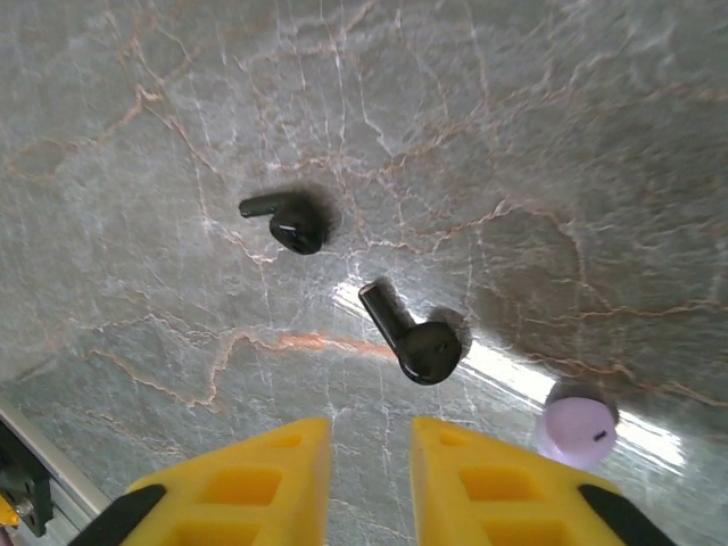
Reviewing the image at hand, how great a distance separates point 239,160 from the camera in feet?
0.47

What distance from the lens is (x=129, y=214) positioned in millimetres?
182

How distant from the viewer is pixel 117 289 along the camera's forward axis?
7.97 inches

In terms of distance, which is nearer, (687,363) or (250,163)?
(687,363)

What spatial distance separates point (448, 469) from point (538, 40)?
0.08 meters

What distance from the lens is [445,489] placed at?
6.2 cm

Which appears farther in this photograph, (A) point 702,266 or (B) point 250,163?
(B) point 250,163

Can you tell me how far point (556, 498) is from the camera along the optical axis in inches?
2.34

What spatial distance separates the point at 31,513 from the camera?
1.086ft

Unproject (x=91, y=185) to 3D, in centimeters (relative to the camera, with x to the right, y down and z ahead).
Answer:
(-12.1, -3.6, 19.2)

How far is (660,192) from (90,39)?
0.641 feet

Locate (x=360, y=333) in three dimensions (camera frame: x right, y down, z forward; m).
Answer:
(-0.003, 0.019, 0.134)

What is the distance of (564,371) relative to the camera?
0.10 meters

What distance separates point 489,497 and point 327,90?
0.10 metres

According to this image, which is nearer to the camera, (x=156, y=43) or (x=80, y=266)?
(x=156, y=43)

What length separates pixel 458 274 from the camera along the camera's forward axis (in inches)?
4.42

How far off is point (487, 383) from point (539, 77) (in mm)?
74
